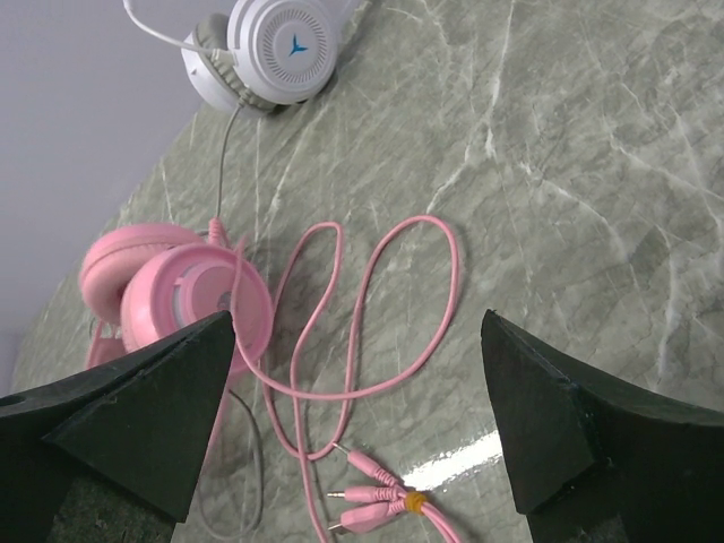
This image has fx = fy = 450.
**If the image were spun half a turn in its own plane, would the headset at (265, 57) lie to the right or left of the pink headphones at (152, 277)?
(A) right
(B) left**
B

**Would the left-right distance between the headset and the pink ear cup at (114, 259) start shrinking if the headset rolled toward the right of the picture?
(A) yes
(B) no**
B

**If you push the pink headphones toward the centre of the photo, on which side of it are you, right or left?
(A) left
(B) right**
A

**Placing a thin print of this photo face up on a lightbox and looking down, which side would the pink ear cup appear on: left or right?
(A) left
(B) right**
A

